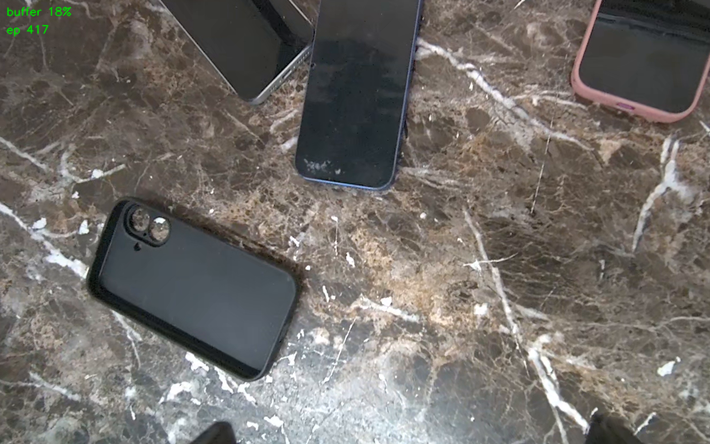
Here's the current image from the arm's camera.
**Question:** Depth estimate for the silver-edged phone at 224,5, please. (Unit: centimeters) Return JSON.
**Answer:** {"answer_cm": 28.4}

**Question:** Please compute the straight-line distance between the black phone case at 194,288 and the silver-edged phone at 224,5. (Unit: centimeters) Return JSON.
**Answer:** {"answer_cm": 19.2}

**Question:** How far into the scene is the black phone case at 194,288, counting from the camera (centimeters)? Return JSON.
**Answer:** {"answer_cm": 27.4}

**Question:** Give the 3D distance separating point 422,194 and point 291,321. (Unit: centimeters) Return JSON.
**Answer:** {"answer_cm": 12.0}

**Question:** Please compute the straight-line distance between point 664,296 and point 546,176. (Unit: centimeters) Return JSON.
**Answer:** {"answer_cm": 9.7}

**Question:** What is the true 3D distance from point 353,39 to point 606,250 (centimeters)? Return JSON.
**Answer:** {"answer_cm": 21.0}

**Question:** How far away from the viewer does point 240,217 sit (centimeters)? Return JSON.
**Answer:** {"answer_cm": 27.2}

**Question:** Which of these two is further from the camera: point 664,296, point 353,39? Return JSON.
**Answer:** {"answer": "point 353,39"}

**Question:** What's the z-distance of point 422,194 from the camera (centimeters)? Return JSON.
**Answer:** {"answer_cm": 23.5}

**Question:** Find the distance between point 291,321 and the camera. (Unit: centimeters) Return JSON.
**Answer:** {"answer_cm": 25.1}

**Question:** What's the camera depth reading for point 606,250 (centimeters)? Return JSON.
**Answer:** {"answer_cm": 19.8}

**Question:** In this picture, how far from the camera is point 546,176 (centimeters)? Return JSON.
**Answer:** {"answer_cm": 21.3}

